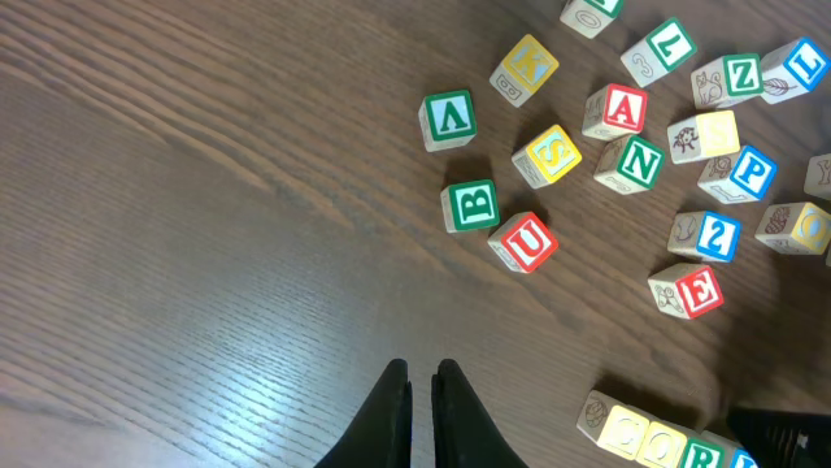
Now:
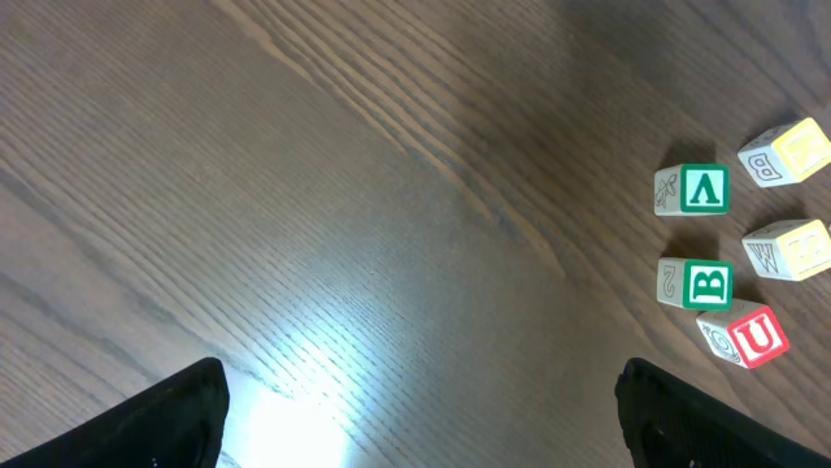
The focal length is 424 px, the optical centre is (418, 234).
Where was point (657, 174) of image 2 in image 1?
[419, 113]
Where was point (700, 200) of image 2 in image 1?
[449, 127]
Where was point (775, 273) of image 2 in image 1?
[539, 181]
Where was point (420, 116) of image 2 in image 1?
[171, 101]
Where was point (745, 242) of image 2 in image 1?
[513, 160]
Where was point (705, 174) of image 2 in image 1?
[449, 102]
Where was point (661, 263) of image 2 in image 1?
[441, 196]
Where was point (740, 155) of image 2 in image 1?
[491, 81]
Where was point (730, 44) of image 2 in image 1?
out of view
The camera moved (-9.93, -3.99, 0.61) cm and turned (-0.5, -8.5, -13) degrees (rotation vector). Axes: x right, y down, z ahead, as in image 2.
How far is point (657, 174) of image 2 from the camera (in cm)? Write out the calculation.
Same point in image 1: (419, 113)
Lens distortion: small
Corrected for the turn = (419, 113) rotated by (0.5, 8.5, 13) degrees = (510, 118)
Disparity in x = 510 − 657 = -147 px
Pixels from centre = 510 − 418 = 92 px
Depth = (focal length × move right − pixels from centre × move ahead) / disparity = (424 × (-9.93) − 92 × 0.61) / (-147) = (-4210.32 − 56.12) / (-147) = -4266.44 / (-147) = 29.0 cm
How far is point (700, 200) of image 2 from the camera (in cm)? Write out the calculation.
Same point in image 1: (449, 127)
Lens distortion: small
Corrected for the turn = (449, 127) rotated by (0.5, 8.5, 13) degrees = (538, 137)
Disparity in x = 538 − 700 = -162 px
Pixels from centre = 538 − 418 = 120 px
Depth = (focal length × move right − pixels from centre × move ahead) / disparity = (424 × (-9.93) − 120 × 0.61) / (-162) = (-4210.32 − 73.2) / (-162) = -4283.52 / (-162) = 26.4 cm
